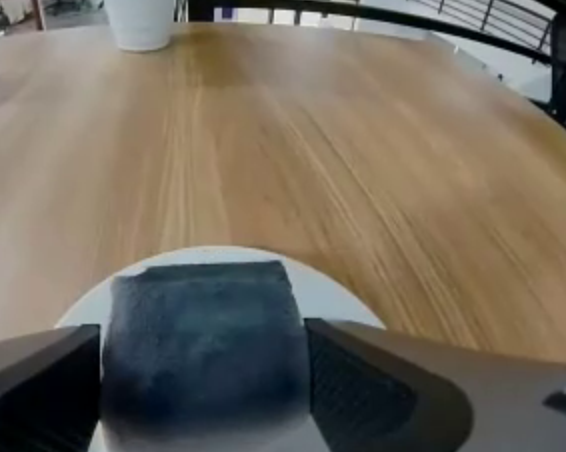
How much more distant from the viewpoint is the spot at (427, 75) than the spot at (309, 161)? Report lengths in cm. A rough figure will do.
20

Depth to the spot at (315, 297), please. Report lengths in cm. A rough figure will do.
14

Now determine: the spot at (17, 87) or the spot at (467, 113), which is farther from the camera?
spot at (467, 113)

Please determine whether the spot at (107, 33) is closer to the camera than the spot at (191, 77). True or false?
false

